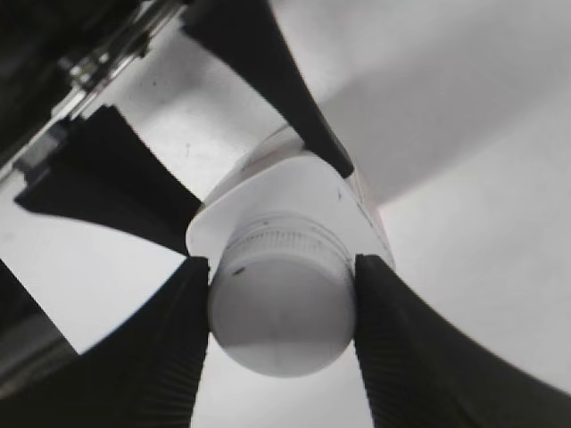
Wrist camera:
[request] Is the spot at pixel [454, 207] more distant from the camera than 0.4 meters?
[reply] no
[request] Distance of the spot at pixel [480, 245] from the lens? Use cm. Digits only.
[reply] 23.0
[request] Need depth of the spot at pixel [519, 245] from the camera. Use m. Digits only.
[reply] 0.228
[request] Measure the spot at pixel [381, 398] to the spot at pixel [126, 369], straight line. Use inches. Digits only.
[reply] 2.2
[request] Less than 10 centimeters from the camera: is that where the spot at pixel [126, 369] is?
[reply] yes
